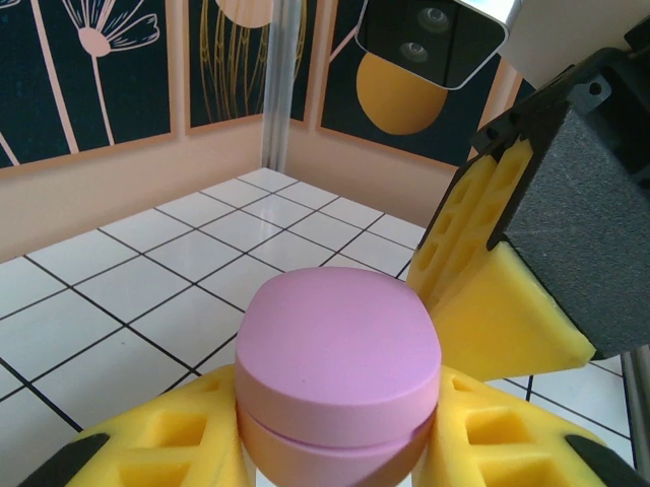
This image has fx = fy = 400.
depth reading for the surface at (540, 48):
12.9 cm.
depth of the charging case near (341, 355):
6.8 cm.
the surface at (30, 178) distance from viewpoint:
49.5 cm.
